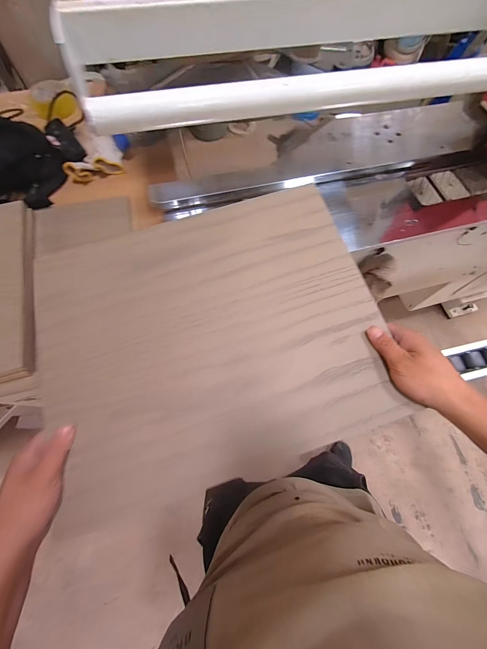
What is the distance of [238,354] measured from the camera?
34.1 cm

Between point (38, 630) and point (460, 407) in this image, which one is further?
point (38, 630)

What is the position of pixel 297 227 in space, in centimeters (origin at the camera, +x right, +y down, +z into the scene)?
(8.3, -14.9, 40.1)

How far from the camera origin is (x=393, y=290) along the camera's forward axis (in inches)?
38.95

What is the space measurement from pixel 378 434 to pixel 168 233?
1.307 metres

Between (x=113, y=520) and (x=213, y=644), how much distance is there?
1198mm

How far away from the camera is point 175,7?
0.335 meters

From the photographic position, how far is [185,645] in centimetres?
21.6

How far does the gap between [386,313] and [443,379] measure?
4.302 feet

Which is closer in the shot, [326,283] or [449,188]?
[326,283]

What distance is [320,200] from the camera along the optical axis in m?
0.400

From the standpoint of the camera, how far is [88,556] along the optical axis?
3.583 feet

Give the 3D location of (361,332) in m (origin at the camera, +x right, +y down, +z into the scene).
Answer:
(0.154, 0.010, 0.340)

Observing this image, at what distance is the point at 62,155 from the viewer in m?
0.628

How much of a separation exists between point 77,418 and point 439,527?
1.516 metres

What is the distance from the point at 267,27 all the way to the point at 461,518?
175.3 cm

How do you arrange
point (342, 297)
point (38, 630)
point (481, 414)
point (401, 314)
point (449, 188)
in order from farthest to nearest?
1. point (401, 314)
2. point (38, 630)
3. point (449, 188)
4. point (342, 297)
5. point (481, 414)

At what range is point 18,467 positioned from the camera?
299 mm

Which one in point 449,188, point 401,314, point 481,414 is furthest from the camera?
point 401,314

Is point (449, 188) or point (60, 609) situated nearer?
point (449, 188)

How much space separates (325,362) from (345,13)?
52.1 cm

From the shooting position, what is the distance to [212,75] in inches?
27.53

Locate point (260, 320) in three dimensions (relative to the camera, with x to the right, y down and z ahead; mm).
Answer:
(23, -5, 353)
